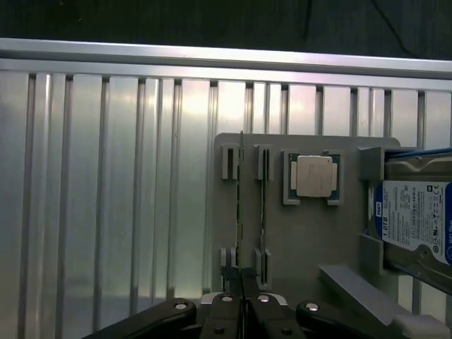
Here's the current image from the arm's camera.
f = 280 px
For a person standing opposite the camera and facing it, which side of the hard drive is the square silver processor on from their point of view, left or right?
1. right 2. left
1
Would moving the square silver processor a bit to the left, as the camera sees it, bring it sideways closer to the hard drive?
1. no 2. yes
1
